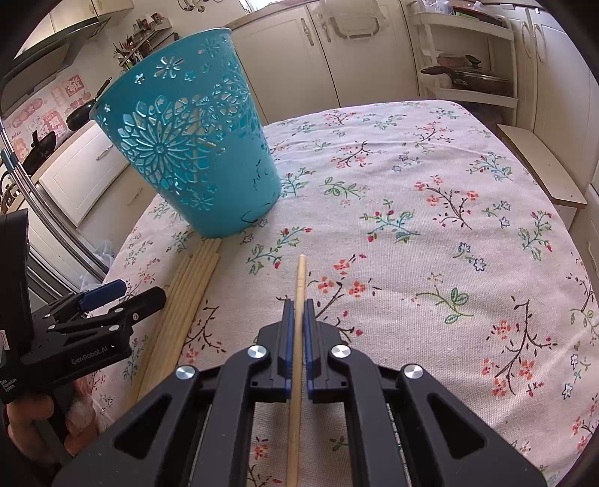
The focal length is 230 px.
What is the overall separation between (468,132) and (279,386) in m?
0.304

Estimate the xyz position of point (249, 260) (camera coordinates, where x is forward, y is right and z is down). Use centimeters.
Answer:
(17.9, -4.0, 0.7)

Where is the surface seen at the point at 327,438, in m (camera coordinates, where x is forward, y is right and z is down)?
(0.084, 0.013, 0.091)

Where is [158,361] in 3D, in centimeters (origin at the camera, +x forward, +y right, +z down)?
(13.9, -10.9, 8.5)

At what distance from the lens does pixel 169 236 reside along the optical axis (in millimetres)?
242

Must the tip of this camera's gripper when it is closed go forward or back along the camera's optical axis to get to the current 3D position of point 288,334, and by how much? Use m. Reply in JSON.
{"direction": "back", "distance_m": 0.035}

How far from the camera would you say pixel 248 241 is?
0.635 feet

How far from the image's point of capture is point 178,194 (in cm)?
16.1

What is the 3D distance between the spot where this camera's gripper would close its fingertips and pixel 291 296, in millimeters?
20

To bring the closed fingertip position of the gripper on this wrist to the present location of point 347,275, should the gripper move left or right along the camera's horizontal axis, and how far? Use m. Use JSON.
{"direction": "right", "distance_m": 0.029}

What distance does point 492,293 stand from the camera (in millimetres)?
97

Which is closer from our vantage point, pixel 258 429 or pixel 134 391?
pixel 258 429

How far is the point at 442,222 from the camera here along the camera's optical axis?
5.51 inches

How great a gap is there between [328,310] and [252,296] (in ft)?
0.182

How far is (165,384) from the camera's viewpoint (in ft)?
0.184

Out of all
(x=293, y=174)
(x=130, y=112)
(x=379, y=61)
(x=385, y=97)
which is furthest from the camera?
(x=385, y=97)

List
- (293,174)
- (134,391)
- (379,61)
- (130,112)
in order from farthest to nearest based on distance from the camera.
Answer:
(379,61) → (293,174) → (134,391) → (130,112)

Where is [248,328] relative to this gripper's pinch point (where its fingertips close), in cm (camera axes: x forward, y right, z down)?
(1.2, -3.5, 1.3)

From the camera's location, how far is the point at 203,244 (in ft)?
0.662

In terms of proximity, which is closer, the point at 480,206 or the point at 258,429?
the point at 258,429

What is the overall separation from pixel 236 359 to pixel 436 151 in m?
0.242

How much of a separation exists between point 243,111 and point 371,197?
0.123m

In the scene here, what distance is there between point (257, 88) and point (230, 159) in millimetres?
1020

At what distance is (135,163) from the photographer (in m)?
0.134

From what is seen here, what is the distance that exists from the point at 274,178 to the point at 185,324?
149mm

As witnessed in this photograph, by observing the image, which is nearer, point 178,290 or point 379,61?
point 178,290

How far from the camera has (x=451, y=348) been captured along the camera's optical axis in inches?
3.58
